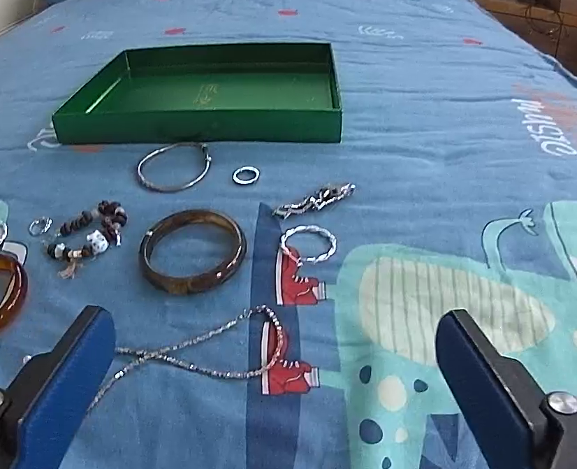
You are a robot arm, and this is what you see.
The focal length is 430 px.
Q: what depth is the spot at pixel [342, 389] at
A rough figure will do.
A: 224 millimetres.
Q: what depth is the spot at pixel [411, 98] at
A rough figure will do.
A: 485 millimetres.
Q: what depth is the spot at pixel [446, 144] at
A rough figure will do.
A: 406 millimetres.
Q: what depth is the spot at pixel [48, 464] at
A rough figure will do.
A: 67 millimetres.
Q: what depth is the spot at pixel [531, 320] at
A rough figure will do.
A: 250 millimetres.
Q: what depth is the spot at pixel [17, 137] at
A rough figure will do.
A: 433 millimetres.
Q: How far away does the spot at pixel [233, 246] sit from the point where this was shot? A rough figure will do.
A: 300 millimetres.
